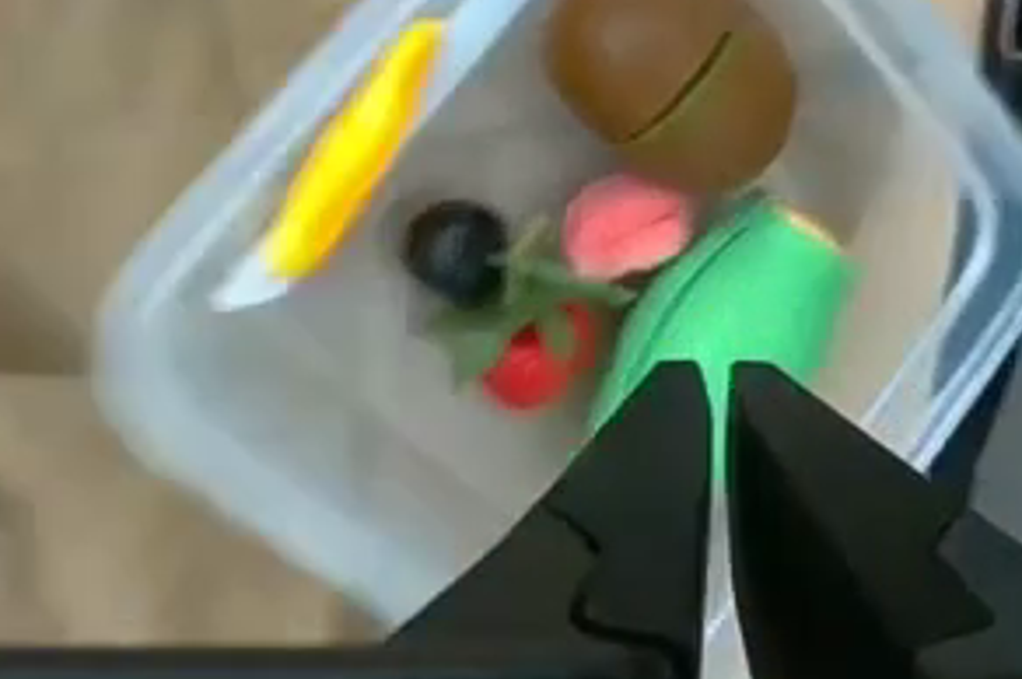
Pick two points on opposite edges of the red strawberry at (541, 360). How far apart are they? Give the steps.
Real size ≈ 3.1 cm
Endpoints: (501, 401), (590, 312)
Size in the image = √((590 − 501)² + (401 − 312)²) = 126 px
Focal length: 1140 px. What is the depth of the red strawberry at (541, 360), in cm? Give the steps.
Depth = focal length × real size / size in the image = 1140 × 3.1 / 126 = 28.0 cm
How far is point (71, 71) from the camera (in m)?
0.24
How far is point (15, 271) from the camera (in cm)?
24.3
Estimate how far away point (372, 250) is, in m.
0.27
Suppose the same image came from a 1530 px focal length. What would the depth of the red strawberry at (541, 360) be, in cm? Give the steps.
Depth = focal length × real size / size in the image = 1530 × 3.1 / 126 = 37.6 cm
